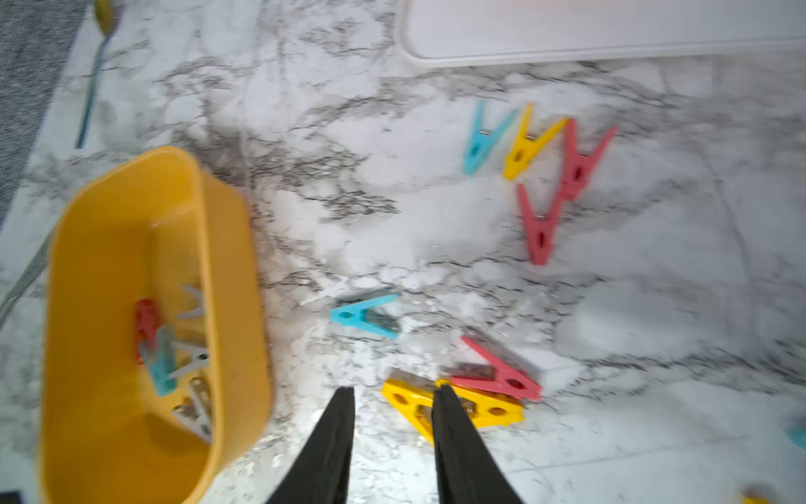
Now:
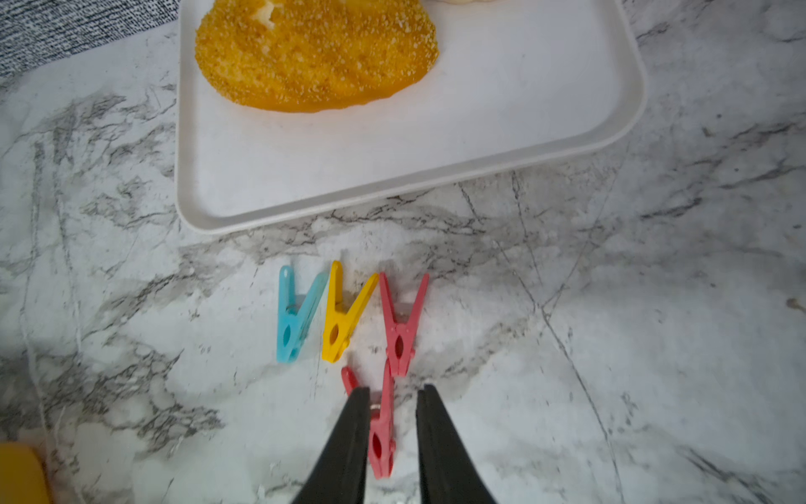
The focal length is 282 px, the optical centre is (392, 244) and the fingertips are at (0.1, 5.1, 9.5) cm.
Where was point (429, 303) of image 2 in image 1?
[605, 154]
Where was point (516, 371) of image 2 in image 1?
[676, 219]
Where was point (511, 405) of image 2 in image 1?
[665, 243]
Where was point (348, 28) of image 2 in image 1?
out of view
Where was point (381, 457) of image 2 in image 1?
[542, 249]
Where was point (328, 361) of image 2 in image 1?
[505, 178]
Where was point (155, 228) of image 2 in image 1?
[361, 59]
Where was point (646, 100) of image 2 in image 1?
out of view
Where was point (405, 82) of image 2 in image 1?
out of view
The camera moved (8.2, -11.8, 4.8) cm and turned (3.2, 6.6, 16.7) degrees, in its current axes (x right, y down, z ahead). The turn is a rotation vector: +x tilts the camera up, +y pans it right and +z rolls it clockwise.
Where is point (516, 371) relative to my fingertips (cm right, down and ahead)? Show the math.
In image 1: (676, 219)
Lens distortion: small
Corrected for the turn = (676, 219) rotated by (-3.2, -6.6, -16.7) degrees = (601, 169)
Disparity in y = 169 - 371 = -202 px
Pixels from centre = 169 - 244 = -75 px
Depth = (focal length * move down - pixels from centre * move ahead) / disparity = (282 * (-11.8) - (-75) * 4.8) / (-202) = (-3327.6 - (-360)) / (-202) = -2967.6 / (-202) = 14.7 cm
Right of the camera: about 6.4 cm
Down from the camera: about 6.2 cm
From the fingertips = (right, down, depth) - fingertips = (6.4, 6.2, 14.7) - (0.1, 5.1, 9.5) = (6.3, 1.1, 5.2) cm
Would closing now pinch that exact spot? no
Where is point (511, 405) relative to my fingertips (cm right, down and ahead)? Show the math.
In image 1: (665, 243)
Lens distortion: small
Corrected for the turn = (665, 243) rotated by (-3.2, -6.6, -16.7) degrees = (599, 192)
Disparity in y = 192 - 405 = -213 px
Pixels from centre = 192 - 244 = -52 px
Depth = (focal length * move down - pixels from centre * move ahead) / disparity = (282 * (-11.8) - (-52) * 4.8) / (-213) = (-3327.6 - (-249.6)) / (-213) = -3078 / (-213) = 14.5 cm
Right of the camera: about 6.1 cm
Down from the camera: about 7.7 cm
From the fingertips = (right, down, depth) - fingertips = (6.1, 7.7, 14.5) - (0.1, 5.1, 9.5) = (6.0, 2.6, 5.0) cm
Would closing now pinch that exact spot? no
